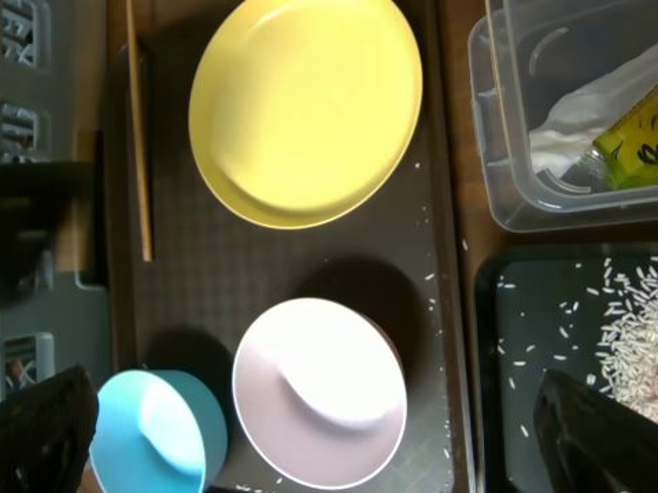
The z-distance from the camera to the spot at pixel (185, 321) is 37 centimetres.
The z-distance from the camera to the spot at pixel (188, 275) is 37 centimetres.
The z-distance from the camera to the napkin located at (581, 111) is 25 centimetres.
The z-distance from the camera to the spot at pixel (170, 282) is 38 centimetres.
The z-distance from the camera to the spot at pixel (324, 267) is 33 centimetres.
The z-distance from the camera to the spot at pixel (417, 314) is 30 centimetres.
